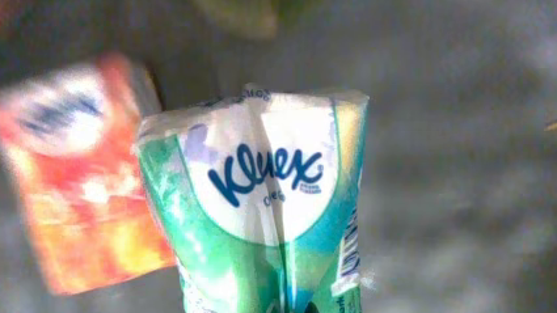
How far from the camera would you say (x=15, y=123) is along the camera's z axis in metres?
0.14

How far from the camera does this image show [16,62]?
0.521ft

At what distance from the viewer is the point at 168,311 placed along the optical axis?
17.2cm

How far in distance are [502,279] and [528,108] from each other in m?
0.07

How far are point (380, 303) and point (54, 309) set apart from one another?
13.6cm

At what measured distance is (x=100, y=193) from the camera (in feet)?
0.47

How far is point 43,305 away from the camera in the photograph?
172 millimetres

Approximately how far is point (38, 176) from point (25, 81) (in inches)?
1.65

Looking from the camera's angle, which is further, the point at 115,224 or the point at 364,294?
the point at 364,294

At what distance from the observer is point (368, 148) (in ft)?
0.55

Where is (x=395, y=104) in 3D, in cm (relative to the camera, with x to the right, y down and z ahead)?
(4.5, -2.0, 16.6)

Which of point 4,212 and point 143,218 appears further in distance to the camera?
point 4,212

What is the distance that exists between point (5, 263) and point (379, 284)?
0.15 metres

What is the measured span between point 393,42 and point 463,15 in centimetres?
2.7

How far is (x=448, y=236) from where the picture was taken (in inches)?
6.71

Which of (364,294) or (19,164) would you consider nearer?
(19,164)

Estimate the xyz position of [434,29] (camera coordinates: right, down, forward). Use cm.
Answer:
(5.9, -4.8, 16.4)

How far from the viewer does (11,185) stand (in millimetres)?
168

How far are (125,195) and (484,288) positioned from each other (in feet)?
0.48

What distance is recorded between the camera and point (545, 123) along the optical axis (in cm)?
16.6

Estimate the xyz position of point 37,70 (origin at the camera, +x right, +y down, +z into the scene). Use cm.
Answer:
(-9.2, -3.3, 16.2)
